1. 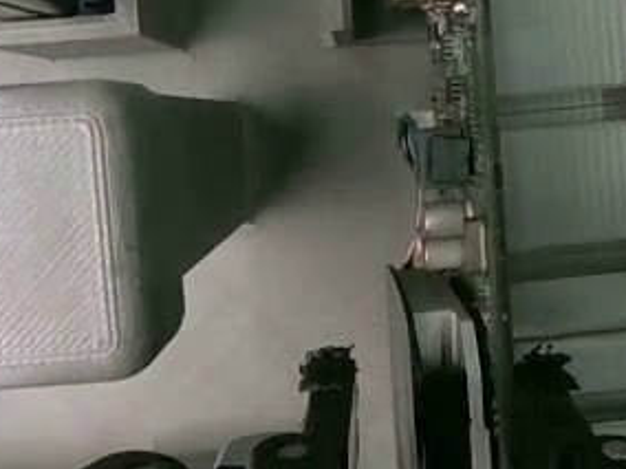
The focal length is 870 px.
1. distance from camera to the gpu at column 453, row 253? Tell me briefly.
Estimated at 15.3 cm.
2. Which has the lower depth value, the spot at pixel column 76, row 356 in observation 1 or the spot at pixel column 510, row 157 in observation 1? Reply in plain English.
The spot at pixel column 76, row 356 in observation 1, by the look of it.
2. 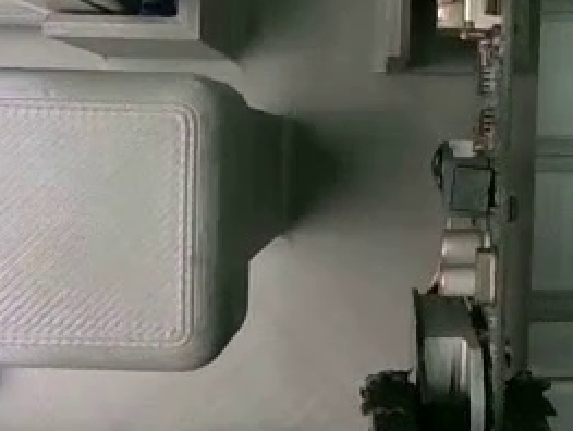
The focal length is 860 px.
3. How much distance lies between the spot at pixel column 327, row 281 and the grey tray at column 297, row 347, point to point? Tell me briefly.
Looks like 1.9 cm.
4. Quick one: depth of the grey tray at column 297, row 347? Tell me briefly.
Maybe 22.5 cm.
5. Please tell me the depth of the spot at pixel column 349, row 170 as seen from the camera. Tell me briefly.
That's 22.0 cm.
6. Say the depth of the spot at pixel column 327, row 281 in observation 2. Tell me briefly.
Looks like 22.3 cm.
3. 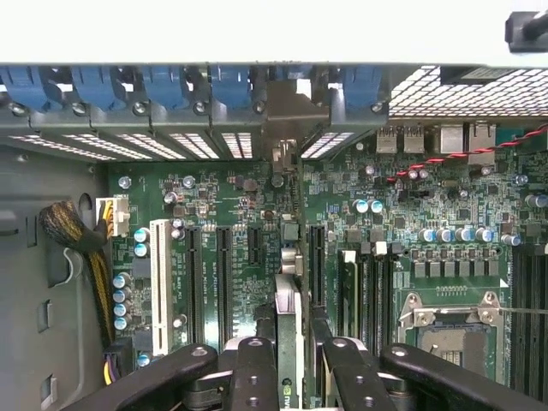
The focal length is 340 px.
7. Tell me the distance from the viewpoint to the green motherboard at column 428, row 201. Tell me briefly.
It's about 23.2 cm away.
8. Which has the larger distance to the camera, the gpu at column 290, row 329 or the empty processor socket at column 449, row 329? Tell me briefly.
Probably the empty processor socket.
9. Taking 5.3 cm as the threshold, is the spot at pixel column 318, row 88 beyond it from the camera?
Yep.
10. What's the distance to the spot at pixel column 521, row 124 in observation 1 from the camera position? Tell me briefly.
I'd estimate 22.1 cm.
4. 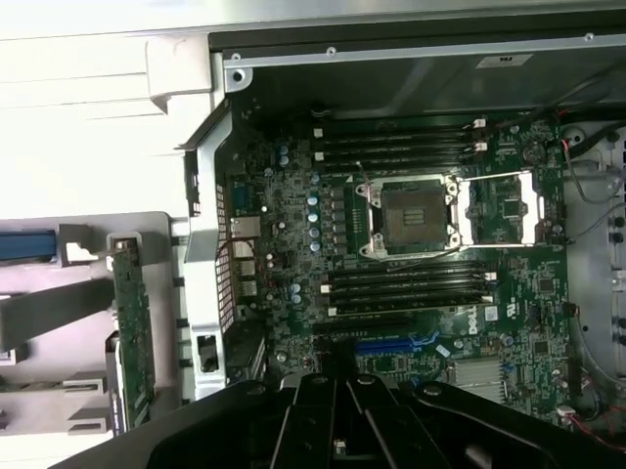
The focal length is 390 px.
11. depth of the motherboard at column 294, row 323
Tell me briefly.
Roughly 35.7 cm.
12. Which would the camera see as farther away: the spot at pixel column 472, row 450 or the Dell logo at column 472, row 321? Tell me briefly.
I think the Dell logo at column 472, row 321.
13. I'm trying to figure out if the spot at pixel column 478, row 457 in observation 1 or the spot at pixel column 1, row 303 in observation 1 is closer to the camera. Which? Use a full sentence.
The spot at pixel column 1, row 303 in observation 1 is closer to the camera.
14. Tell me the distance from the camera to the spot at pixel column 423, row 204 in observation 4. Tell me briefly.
35.3 cm or so.
